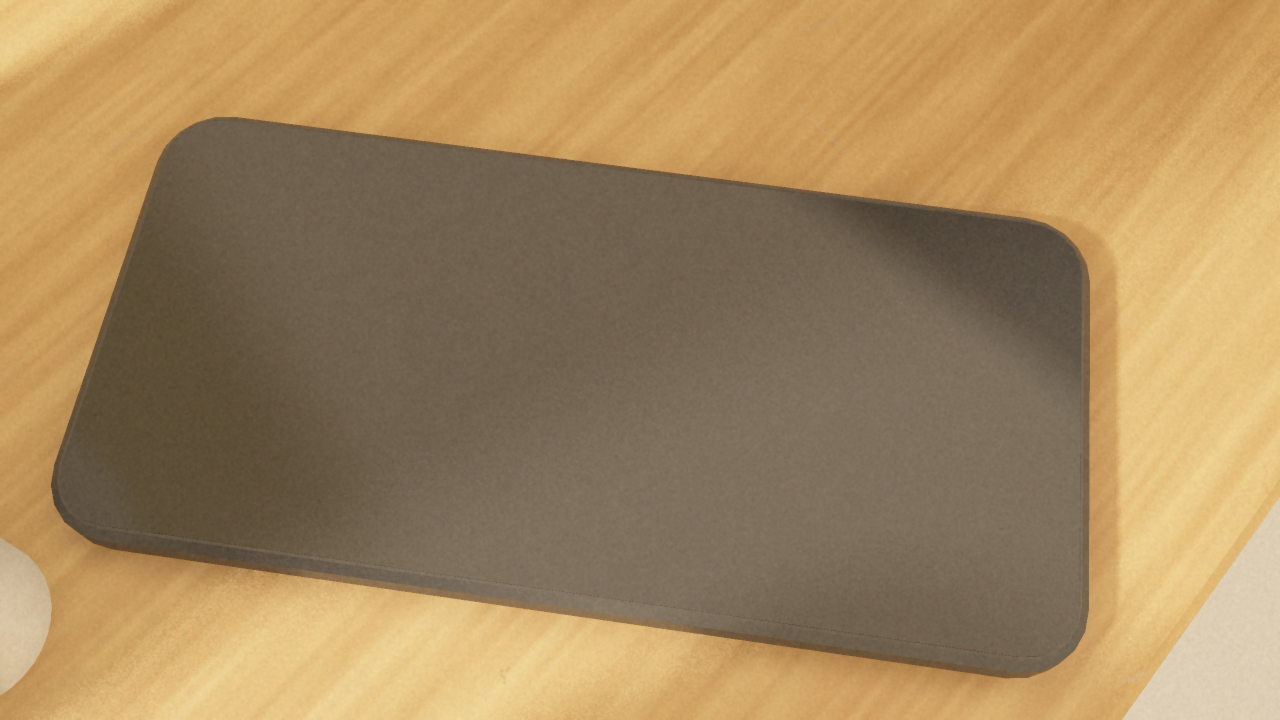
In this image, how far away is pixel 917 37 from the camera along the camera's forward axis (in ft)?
0.809

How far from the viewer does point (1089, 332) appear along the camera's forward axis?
21.5cm

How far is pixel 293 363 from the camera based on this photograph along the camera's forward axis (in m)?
0.209

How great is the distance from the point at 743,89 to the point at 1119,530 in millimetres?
102

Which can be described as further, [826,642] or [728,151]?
[728,151]

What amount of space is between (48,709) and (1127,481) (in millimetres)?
172

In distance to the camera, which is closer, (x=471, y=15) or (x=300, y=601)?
(x=300, y=601)

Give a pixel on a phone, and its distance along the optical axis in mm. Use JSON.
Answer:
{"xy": [597, 396], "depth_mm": 208}

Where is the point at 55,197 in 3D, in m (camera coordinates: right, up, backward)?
(-0.104, 0.029, -0.231)

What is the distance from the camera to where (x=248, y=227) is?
21.9cm

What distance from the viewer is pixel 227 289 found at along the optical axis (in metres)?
0.214

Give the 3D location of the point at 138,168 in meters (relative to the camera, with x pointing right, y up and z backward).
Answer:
(-0.090, 0.034, -0.233)

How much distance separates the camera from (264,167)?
22.4 cm

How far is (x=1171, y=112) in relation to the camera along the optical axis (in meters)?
0.240

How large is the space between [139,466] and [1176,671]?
1.065 m

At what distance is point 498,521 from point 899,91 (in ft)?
0.363

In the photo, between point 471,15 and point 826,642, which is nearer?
point 826,642

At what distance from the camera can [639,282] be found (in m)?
0.216
